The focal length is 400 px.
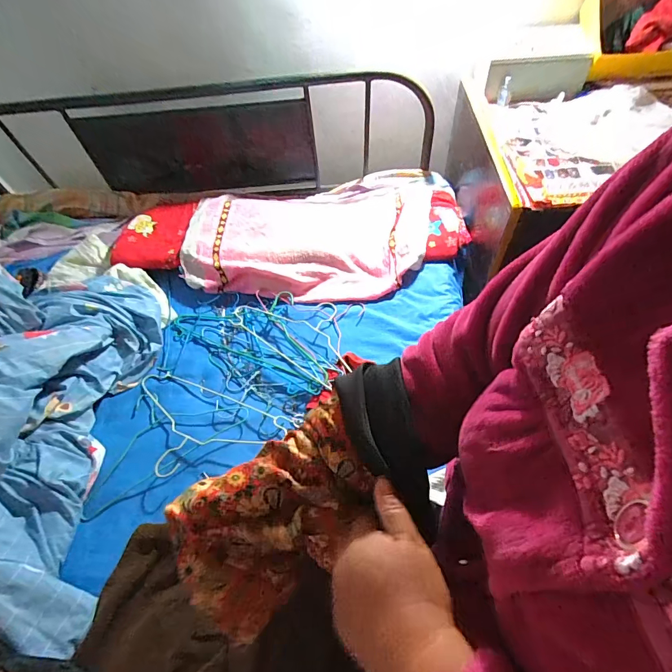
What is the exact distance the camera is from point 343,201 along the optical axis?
3.979 feet

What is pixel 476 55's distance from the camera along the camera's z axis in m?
0.926

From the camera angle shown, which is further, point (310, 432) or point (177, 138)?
point (177, 138)

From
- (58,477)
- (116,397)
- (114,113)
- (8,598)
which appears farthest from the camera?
(114,113)

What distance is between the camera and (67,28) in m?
1.071

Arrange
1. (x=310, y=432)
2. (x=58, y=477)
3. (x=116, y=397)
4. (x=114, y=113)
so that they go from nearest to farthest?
(x=310, y=432) < (x=58, y=477) < (x=116, y=397) < (x=114, y=113)

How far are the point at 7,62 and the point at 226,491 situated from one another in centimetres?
153.4

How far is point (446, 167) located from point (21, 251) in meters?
1.346

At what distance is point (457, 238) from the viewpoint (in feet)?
3.534

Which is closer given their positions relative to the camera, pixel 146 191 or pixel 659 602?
pixel 659 602

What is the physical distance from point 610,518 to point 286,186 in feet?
4.115

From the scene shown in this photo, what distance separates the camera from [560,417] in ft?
0.715

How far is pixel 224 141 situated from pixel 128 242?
15.68 inches

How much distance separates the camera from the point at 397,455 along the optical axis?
382 mm

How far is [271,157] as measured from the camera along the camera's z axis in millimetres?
1162

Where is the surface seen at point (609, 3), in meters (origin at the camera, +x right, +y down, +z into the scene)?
(0.636, -0.775, 0.915)

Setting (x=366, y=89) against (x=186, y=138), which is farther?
(x=186, y=138)

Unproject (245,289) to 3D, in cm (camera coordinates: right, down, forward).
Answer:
(-24.7, -12.7, 108.4)

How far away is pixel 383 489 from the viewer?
13.12 inches

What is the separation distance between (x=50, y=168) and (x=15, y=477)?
928mm

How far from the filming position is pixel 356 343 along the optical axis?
982 mm

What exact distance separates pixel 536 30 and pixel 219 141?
85.1 centimetres

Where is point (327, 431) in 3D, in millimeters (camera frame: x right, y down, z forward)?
(-8, 90, 375)
